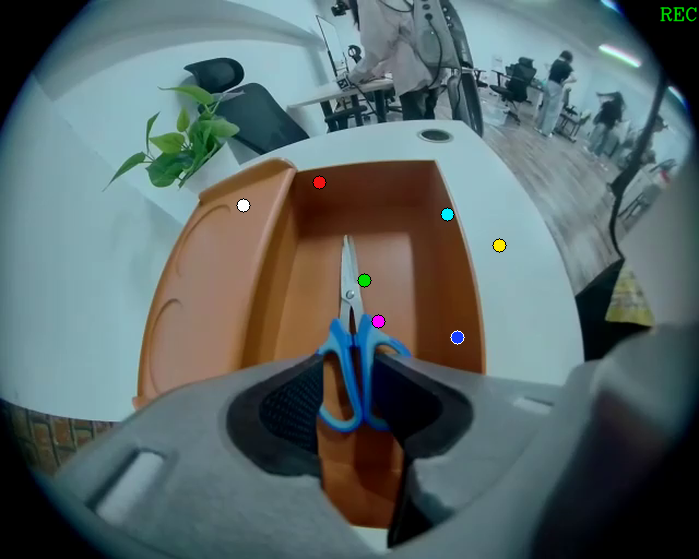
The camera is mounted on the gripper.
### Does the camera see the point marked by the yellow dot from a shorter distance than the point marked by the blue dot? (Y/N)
N

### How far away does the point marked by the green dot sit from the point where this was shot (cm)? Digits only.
13.7

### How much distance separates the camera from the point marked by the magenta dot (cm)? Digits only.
12.2

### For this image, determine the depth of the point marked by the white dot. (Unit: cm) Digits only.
12.0

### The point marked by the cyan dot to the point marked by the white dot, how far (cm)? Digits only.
16.1

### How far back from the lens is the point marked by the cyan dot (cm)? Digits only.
10.2

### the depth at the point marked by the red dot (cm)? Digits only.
14.0

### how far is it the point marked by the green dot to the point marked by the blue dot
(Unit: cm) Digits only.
8.1

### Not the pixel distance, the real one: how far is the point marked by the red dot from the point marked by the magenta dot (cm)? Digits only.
13.3

